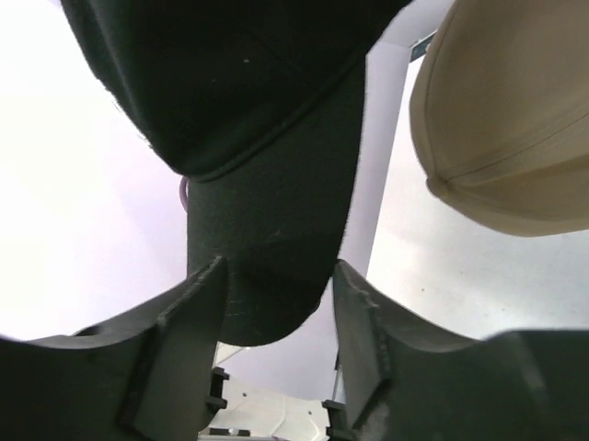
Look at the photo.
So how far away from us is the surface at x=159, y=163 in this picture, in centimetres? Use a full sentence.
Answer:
The surface at x=159, y=163 appears at a camera distance of 81.1 cm.
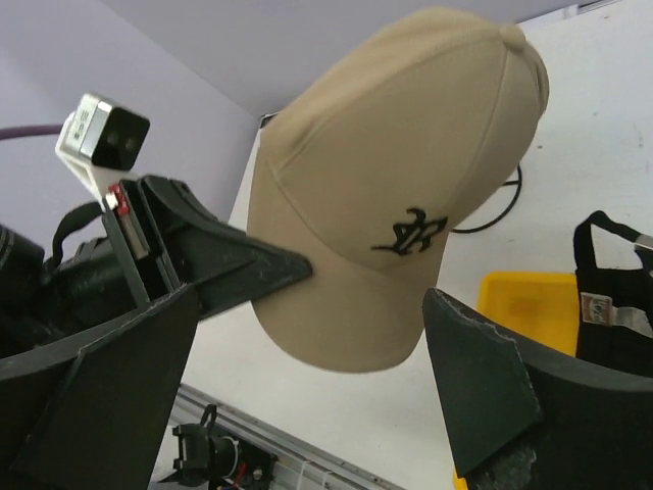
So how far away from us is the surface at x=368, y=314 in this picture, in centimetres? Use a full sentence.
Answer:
The surface at x=368, y=314 appears at a camera distance of 25.9 cm.
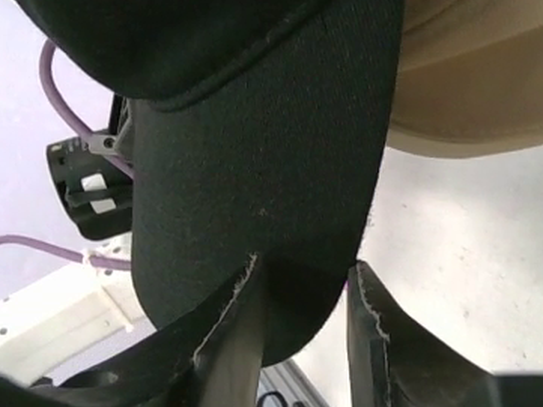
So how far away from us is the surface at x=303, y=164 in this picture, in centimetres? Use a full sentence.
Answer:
The surface at x=303, y=164 appears at a camera distance of 13.2 cm.
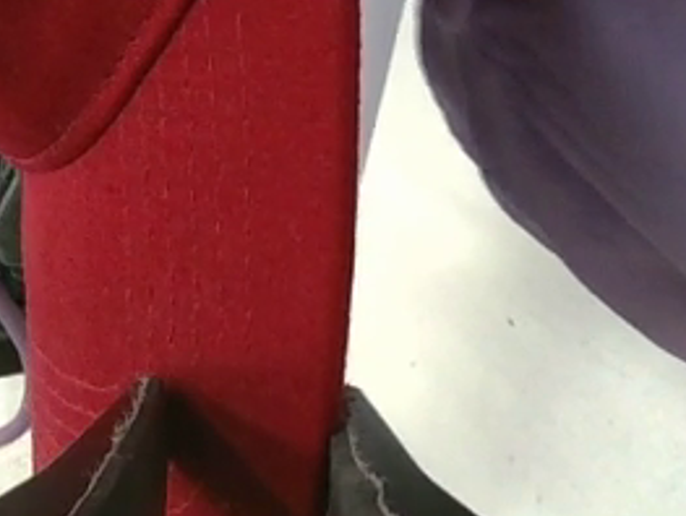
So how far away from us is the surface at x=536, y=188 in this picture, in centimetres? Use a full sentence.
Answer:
The surface at x=536, y=188 appears at a camera distance of 20.1 cm.
